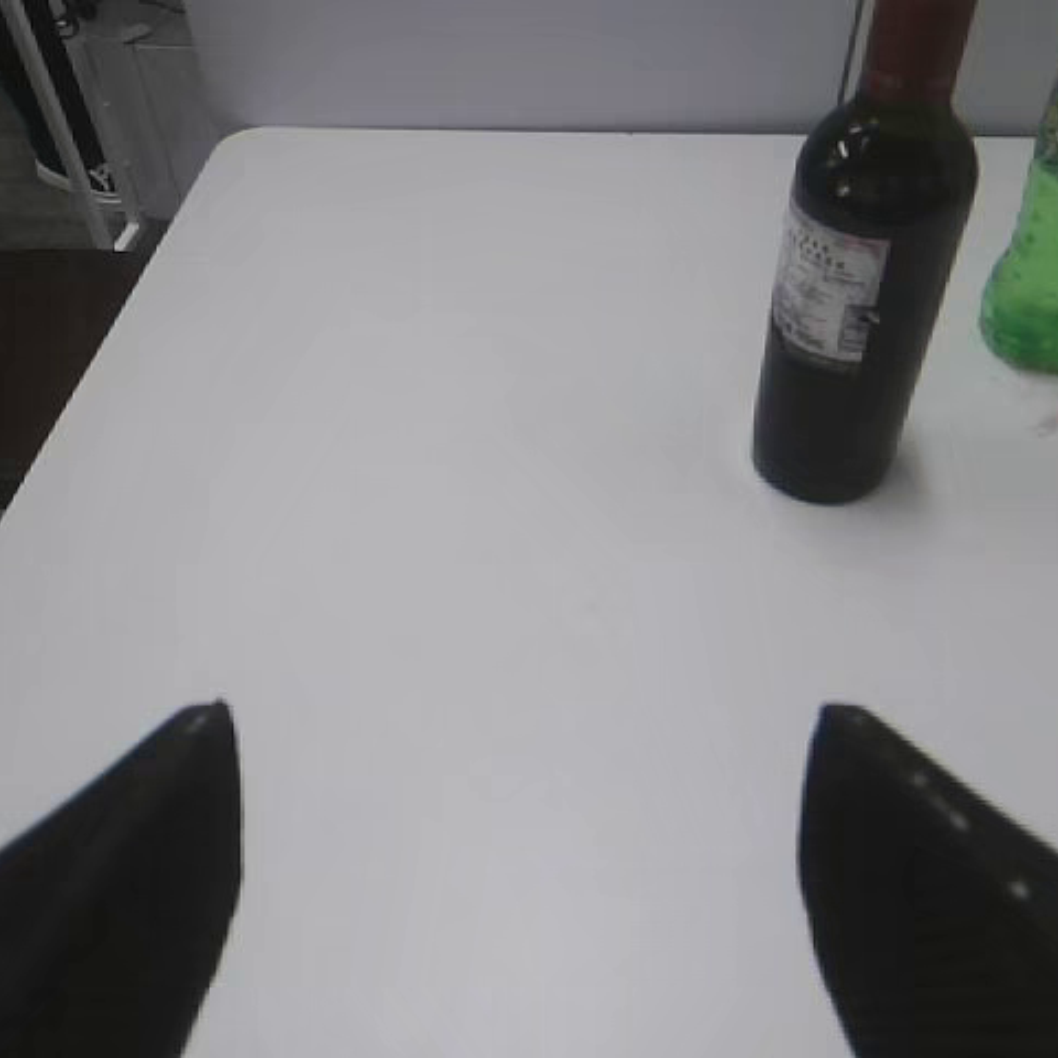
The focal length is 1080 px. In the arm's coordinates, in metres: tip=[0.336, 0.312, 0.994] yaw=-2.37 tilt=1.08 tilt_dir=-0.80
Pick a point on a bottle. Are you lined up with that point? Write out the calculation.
Bottle: at (862, 307)
Where the gripper would land, going straight down: below the picture
Gap right in the picture ≈ 0.126 m
Gap up in the picture ≈ 0.247 m
Picture right, in the arm's axes = (cos(yaw), sin(yaw)) = (cos(-2.37), sin(-2.37)) = (-0.717, -0.697)
Picture up, in the arm's axes = (-sin(yaw), cos(yaw)) = (0.697, -0.717)
Move = gap right * picture right + gap up * picture up = 0.126 * (-0.717, -0.697) + 0.247 * (0.697, -0.717) = (0.082, -0.265) m
New position = tip + move = (0.336, 0.312) + (0.082, -0.265) = (0.418, 0.047) m
Distance to move = sqrt(0.082^2 + (-0.265)^2) = 0.277 m
Lined up (within 0.02 m)? 0.277 >= 0.02, so no
